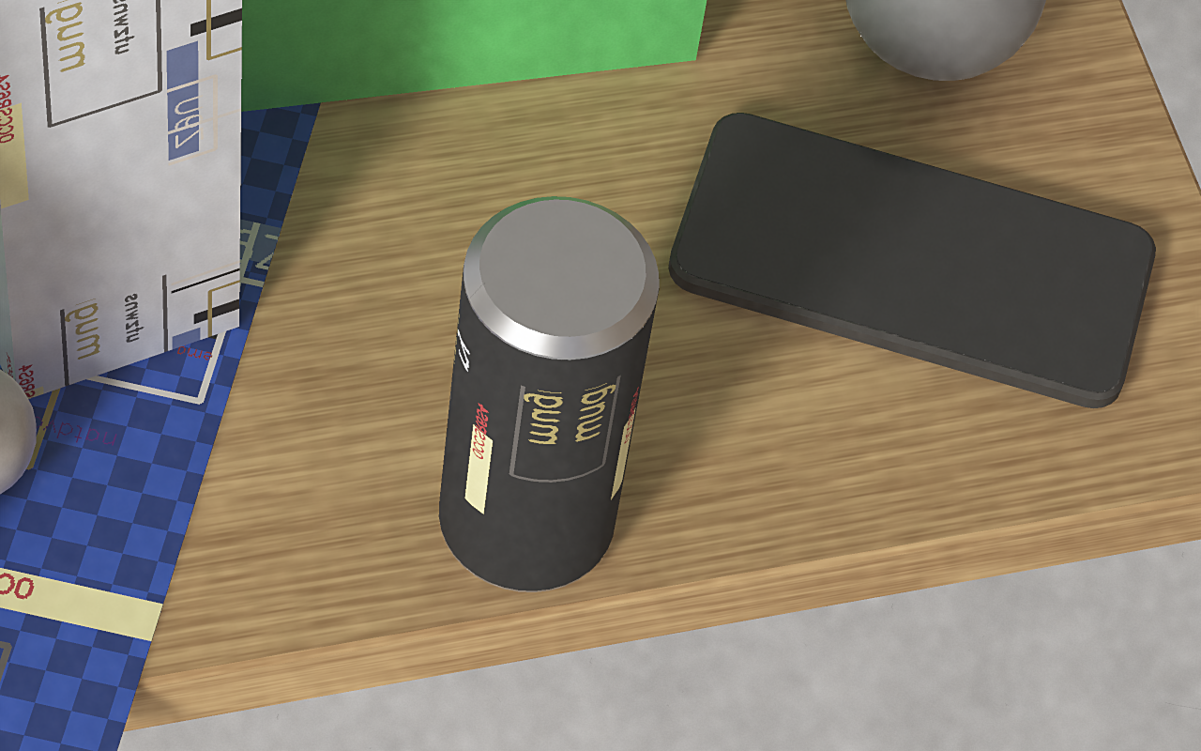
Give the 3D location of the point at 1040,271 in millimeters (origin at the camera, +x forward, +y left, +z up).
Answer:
(1104, -140, 33)

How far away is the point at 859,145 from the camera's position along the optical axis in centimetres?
112.5

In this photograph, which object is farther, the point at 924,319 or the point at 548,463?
the point at 924,319

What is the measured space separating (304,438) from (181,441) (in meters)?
0.04

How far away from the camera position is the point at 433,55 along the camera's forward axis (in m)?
1.12

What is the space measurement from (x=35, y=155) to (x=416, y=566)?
17.4 cm

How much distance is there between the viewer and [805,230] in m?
1.10

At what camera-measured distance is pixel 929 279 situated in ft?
3.60

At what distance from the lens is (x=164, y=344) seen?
106.1 cm

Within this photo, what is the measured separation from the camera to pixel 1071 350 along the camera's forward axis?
1.09 metres

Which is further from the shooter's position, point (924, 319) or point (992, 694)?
point (992, 694)

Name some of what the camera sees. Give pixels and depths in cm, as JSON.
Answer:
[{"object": "can", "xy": [544, 390], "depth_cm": 93.7}]

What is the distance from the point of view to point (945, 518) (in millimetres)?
1060

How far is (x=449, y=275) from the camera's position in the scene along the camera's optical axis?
109.2 cm

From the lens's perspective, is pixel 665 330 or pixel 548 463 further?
pixel 665 330

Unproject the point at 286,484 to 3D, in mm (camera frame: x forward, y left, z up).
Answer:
(1045, 94, -33)

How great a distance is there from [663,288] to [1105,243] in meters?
0.14

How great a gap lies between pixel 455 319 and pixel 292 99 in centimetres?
9.6
